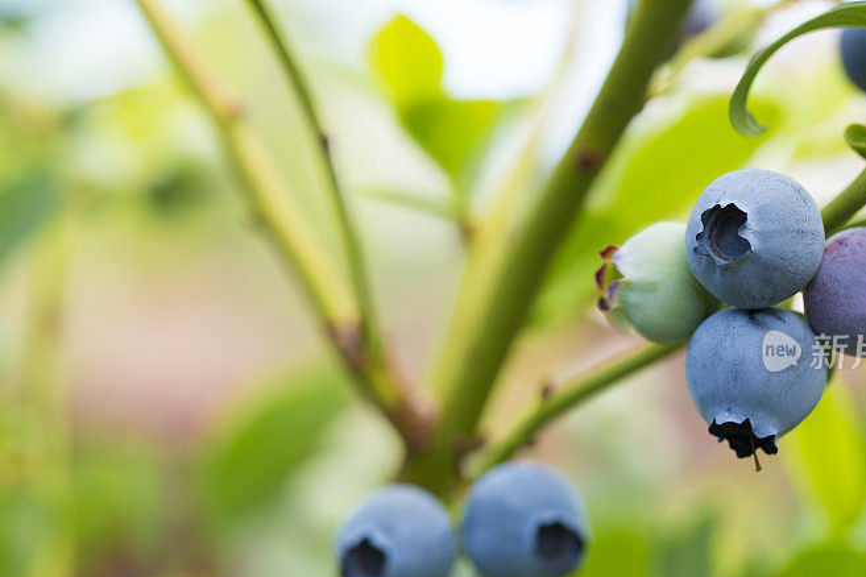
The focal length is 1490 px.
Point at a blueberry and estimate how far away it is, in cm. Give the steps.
Pixel: (754, 376)
Opposite edges: (755, 464), (757, 310)
Size in pixels = sqrt((757 - 755)**2 + (464 - 310)**2) = 154 px
Physical size ~ 1.6 cm
Depth = focal length * physical size / size in pixels = 1490 * 1.6 / 154 = 15.5 cm
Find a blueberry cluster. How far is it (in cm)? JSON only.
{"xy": [755, 277], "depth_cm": 14.7}
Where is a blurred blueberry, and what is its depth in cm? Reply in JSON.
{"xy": [523, 527], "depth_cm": 18.0}
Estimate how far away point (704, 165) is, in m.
0.231
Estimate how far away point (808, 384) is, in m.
0.151
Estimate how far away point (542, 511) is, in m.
0.183
